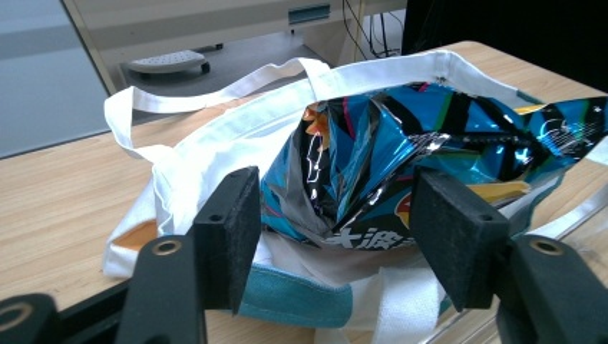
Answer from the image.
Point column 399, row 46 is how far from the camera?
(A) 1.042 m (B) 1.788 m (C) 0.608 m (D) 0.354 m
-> B
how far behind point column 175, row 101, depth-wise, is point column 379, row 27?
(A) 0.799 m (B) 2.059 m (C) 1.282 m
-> C
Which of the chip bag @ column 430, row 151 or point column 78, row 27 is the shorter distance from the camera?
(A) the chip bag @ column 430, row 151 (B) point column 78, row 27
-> A
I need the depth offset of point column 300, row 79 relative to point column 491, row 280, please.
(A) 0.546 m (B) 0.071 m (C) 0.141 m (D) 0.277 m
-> D
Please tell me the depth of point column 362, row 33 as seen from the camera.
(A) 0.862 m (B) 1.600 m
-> B
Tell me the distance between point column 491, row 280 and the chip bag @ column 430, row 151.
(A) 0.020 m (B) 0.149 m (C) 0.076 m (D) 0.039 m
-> D
